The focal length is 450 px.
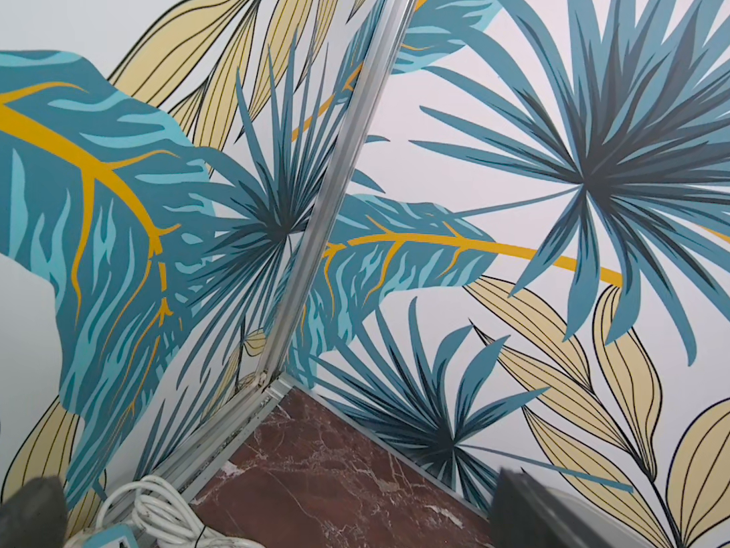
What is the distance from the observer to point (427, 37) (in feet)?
2.031

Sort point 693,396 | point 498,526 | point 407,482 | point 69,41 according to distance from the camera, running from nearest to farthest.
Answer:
point 498,526
point 69,41
point 693,396
point 407,482

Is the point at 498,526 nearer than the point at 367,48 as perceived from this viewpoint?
Yes

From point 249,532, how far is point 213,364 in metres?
0.199

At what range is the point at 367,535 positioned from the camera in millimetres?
618

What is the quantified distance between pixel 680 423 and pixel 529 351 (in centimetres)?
17.9

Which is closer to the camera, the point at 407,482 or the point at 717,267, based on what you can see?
the point at 717,267

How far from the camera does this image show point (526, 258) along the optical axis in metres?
0.662

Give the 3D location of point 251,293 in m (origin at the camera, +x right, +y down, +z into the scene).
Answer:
(-0.164, 0.026, 0.625)

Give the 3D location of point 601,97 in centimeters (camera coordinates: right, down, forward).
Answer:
(27.3, -20.0, 58.9)

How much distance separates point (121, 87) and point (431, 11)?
1.572 feet

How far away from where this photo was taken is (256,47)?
37.0cm

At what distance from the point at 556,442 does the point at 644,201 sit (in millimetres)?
326

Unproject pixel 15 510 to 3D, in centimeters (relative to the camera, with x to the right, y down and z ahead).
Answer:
(-6.2, 4.0, 7.2)

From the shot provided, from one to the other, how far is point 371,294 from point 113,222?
0.483 meters

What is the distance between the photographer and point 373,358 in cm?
77.0

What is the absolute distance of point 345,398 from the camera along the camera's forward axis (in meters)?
0.807

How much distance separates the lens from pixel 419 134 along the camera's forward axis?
0.657 metres

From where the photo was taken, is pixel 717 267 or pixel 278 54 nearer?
pixel 278 54

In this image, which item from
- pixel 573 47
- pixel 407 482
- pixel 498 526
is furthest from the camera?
pixel 407 482

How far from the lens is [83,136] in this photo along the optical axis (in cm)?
24.7

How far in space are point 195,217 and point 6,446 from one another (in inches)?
9.03

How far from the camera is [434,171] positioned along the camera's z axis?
0.665 metres
